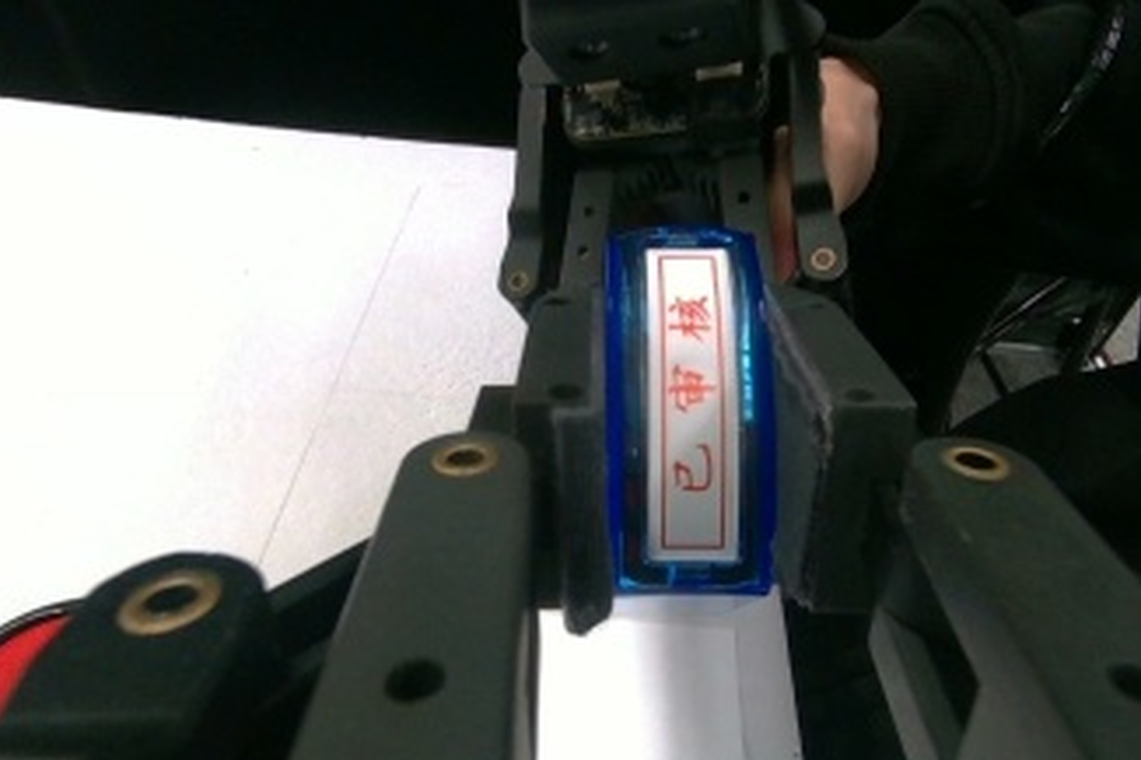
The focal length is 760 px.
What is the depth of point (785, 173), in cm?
17.5
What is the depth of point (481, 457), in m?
0.083
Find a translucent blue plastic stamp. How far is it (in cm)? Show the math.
Position in the image: (691, 418)
Endpoints: (684, 228), (696, 589)
Size in the image = √((696 - 684)² + (589 - 228)²) = 361 px
Physical size ≈ 5.9 cm
Distance from the camera = focal length × physical size / size in the image = 760 × 5.9 / 361 = 12.4 cm
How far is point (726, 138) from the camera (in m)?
0.174
